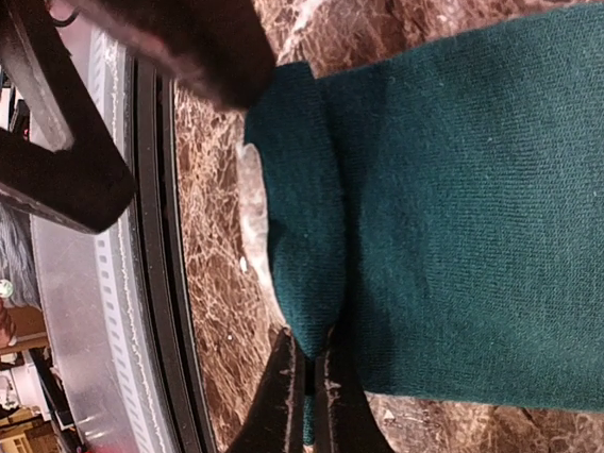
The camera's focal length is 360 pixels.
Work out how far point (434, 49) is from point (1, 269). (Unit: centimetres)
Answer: 99.0 centimetres
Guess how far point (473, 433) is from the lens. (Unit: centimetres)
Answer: 7.8 centimetres
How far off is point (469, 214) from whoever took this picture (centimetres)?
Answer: 6.9 centimetres
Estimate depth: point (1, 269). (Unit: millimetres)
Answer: 681 millimetres
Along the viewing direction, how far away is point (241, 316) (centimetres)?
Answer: 13.3 centimetres
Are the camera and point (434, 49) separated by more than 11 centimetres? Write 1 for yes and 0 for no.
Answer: 0
